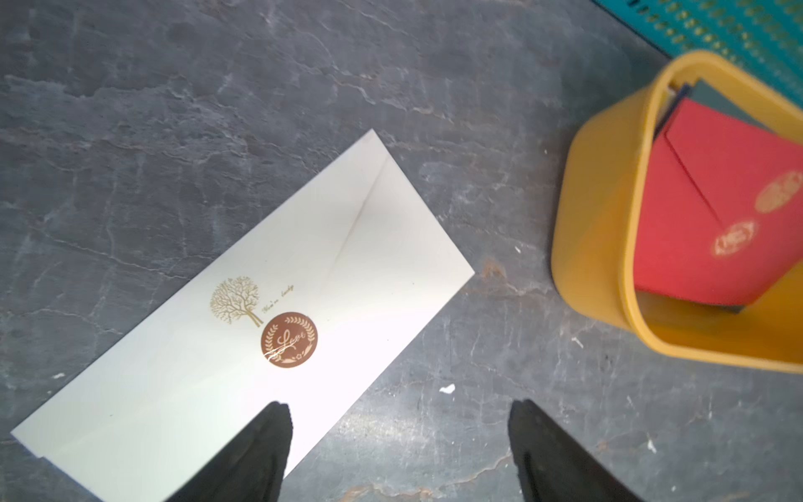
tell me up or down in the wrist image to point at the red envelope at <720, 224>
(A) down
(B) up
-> (B)
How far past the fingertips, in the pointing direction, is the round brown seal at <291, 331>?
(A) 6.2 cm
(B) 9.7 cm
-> (A)
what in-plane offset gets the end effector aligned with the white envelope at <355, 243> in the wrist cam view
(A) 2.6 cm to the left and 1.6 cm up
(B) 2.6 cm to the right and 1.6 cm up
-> (A)
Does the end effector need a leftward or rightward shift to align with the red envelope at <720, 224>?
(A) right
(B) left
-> (A)
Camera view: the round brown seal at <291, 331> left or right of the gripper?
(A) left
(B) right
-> (A)
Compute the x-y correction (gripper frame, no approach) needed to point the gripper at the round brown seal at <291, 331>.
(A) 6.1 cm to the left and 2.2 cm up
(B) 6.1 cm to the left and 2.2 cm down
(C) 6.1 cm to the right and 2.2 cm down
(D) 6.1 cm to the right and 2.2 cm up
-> (B)
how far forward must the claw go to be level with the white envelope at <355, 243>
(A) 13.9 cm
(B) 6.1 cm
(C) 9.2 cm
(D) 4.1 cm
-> (C)
